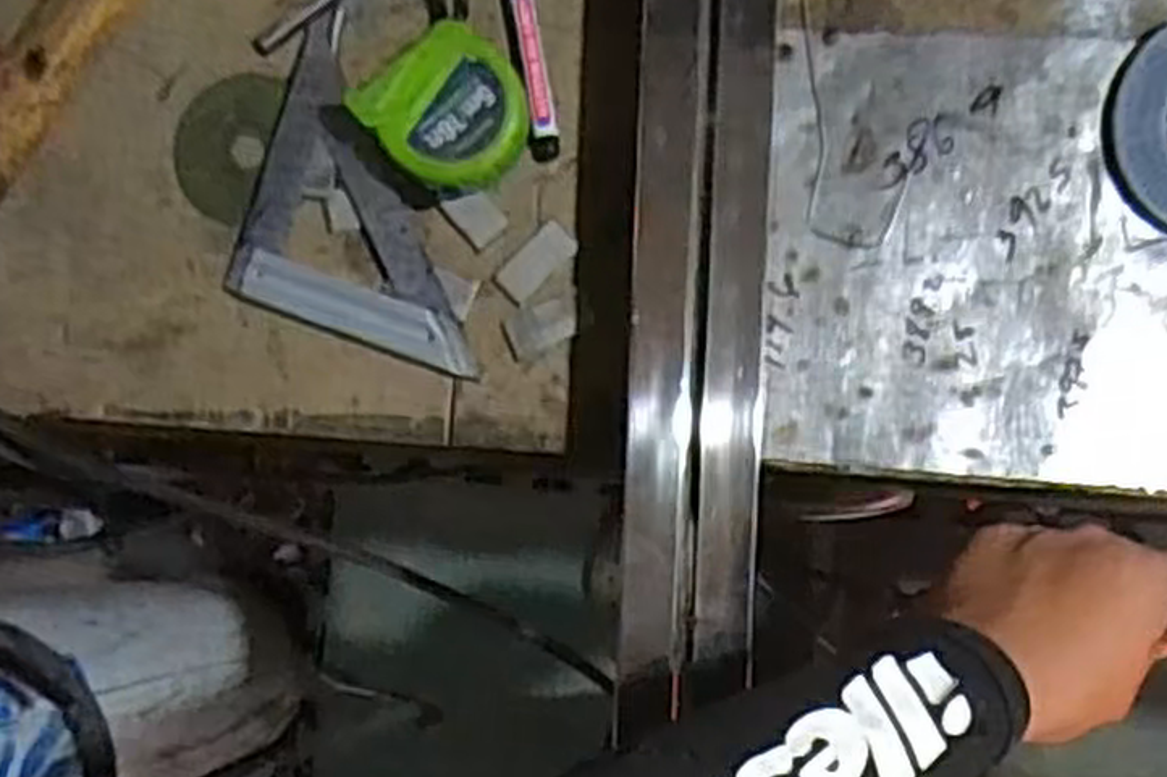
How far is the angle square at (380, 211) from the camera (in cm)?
54.2
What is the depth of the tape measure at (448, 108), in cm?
52.2
